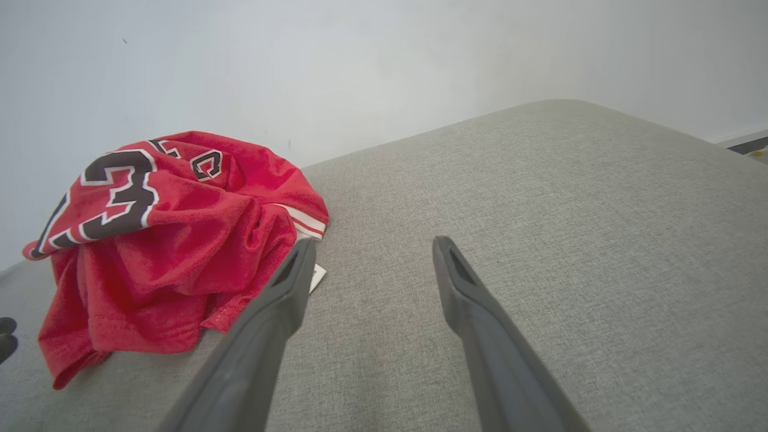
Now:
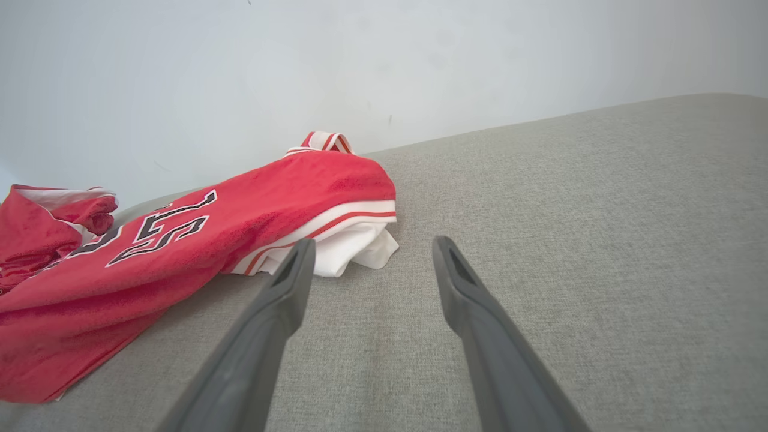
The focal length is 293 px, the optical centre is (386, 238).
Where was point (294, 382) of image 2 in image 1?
[164, 410]
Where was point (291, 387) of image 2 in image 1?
[161, 415]
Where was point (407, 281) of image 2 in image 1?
hidden
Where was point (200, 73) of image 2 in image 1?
[76, 113]
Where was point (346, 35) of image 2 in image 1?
[229, 68]
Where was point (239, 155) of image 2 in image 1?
hidden
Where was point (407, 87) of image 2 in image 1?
[298, 113]
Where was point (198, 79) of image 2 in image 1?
[75, 119]
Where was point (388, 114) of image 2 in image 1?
[284, 139]
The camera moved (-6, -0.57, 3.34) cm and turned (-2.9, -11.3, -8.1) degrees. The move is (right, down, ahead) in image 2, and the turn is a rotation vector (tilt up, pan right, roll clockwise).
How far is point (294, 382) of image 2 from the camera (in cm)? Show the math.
Match in image 1: (164, 410)
Lens distortion: too large to triangulate
Estimated depth ≈ 17.3 cm
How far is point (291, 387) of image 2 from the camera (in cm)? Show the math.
Match in image 1: (161, 415)
Lens distortion: too large to triangulate
Estimated depth ≈ 17.1 cm
